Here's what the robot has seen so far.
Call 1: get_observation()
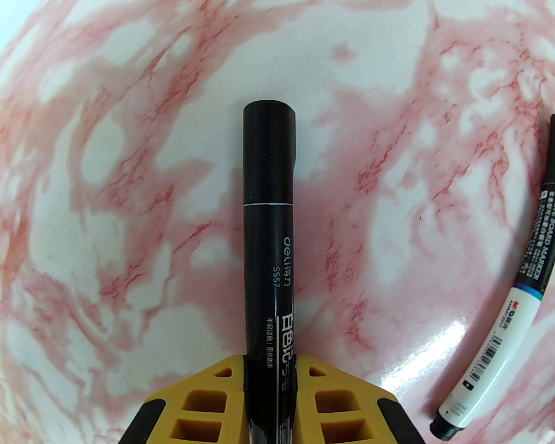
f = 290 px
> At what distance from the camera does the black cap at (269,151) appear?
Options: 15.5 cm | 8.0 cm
8.0 cm
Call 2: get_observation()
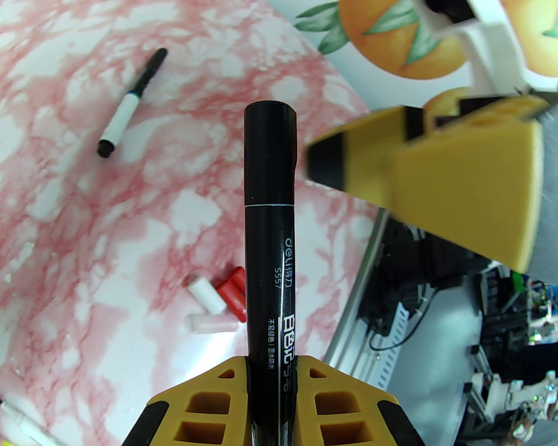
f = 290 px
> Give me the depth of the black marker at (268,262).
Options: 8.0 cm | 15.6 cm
8.0 cm
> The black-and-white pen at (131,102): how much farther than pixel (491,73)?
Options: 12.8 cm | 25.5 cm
12.8 cm
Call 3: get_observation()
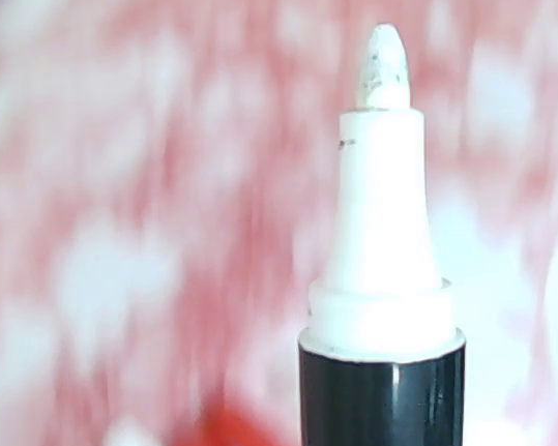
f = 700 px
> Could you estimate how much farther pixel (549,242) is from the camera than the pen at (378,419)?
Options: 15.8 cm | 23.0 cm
23.0 cm
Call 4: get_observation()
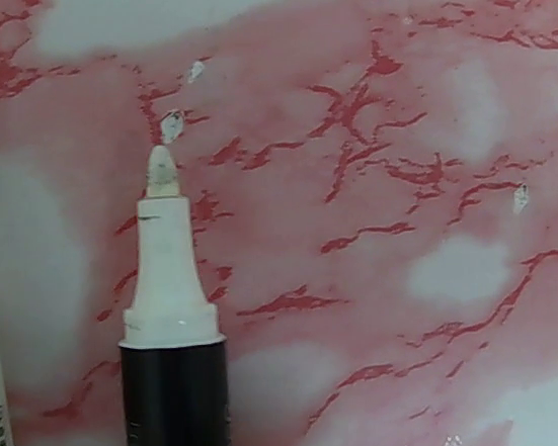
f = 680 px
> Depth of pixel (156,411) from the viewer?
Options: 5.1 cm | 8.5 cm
8.5 cm
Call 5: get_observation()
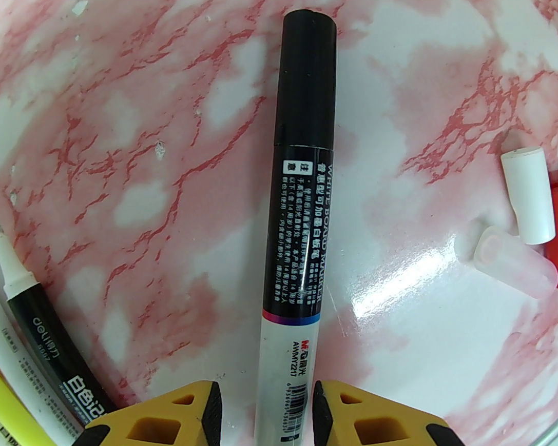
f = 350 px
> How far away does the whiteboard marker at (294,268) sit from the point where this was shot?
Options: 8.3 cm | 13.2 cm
8.3 cm
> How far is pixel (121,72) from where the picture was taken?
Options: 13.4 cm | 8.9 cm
8.9 cm
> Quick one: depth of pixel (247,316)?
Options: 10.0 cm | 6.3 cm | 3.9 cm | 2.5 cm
10.0 cm
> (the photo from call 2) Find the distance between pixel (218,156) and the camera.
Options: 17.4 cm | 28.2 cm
28.2 cm
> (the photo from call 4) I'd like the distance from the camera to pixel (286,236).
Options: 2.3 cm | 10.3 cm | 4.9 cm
10.3 cm
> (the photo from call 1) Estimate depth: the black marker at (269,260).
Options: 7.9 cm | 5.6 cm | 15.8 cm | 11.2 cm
7.9 cm
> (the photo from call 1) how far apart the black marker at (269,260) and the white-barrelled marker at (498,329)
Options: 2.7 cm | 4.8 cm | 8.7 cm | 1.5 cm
8.7 cm
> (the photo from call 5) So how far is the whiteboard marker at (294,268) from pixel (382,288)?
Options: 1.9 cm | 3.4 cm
3.4 cm
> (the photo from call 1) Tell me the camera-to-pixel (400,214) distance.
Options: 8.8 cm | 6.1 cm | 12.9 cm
8.8 cm
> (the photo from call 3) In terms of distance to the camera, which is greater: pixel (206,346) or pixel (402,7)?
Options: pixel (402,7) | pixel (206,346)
pixel (402,7)
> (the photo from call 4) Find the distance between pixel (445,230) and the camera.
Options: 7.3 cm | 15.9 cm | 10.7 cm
10.7 cm
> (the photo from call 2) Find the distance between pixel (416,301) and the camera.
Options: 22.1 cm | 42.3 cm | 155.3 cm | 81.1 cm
42.3 cm
